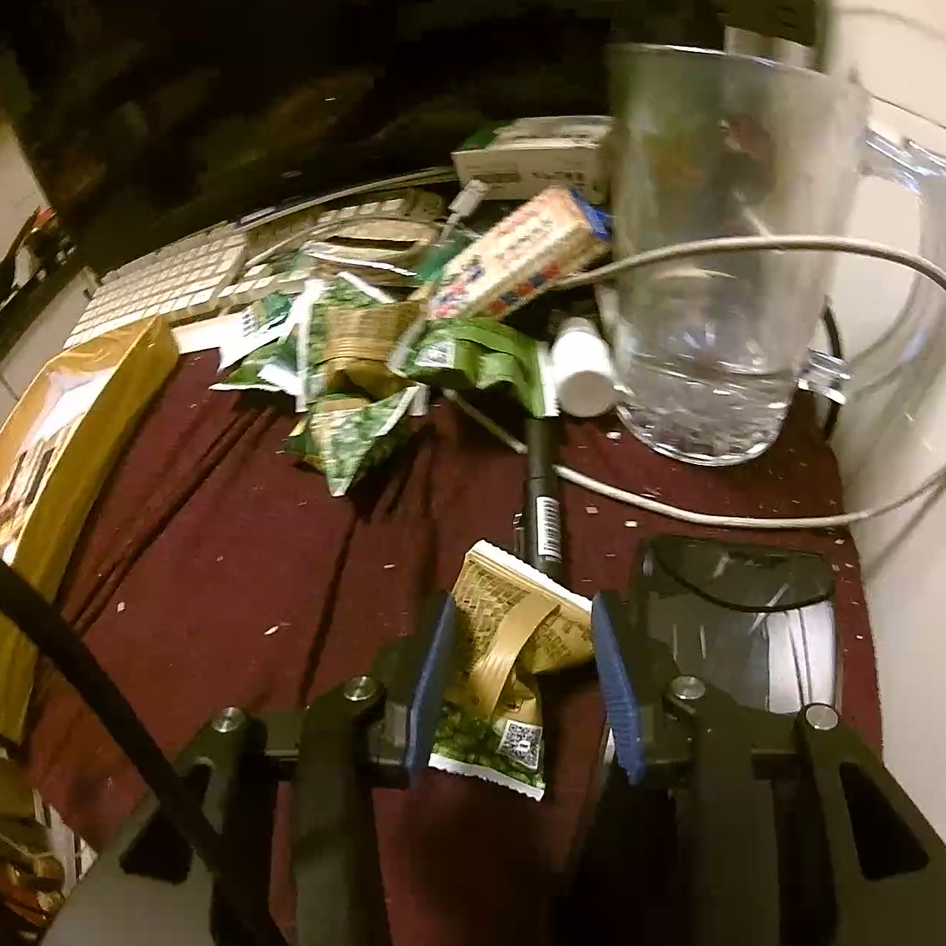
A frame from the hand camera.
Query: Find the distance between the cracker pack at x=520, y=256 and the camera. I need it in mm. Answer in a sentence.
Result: The camera is separated from the cracker pack at x=520, y=256 by 176 mm.
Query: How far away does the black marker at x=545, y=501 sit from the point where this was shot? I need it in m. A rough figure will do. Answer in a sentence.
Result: Along the camera's viewing axis, the black marker at x=545, y=501 is 0.15 m out.
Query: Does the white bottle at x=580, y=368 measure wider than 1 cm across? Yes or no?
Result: Yes.
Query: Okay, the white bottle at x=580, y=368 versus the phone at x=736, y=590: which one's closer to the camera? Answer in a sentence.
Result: From the camera's viewpoint, the closer of the white bottle at x=580, y=368 and the phone at x=736, y=590 is the phone.
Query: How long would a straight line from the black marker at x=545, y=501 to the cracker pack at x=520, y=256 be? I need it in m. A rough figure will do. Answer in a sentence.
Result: Between the black marker at x=545, y=501 and the cracker pack at x=520, y=256, the distance is 0.10 m.
